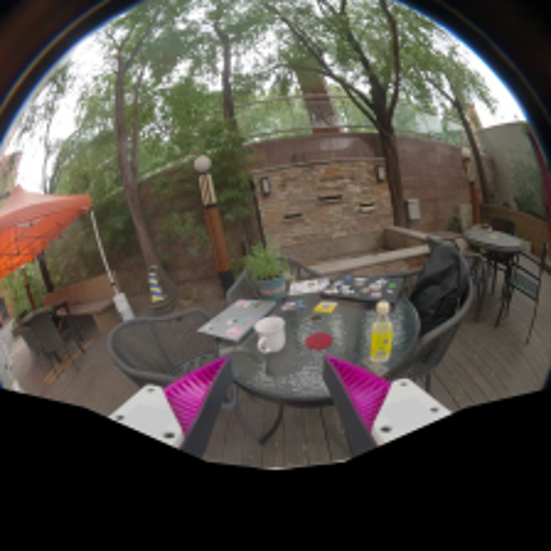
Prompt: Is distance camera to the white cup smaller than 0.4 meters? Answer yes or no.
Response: No.

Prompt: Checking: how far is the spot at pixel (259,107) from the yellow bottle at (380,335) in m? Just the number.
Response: 4.2

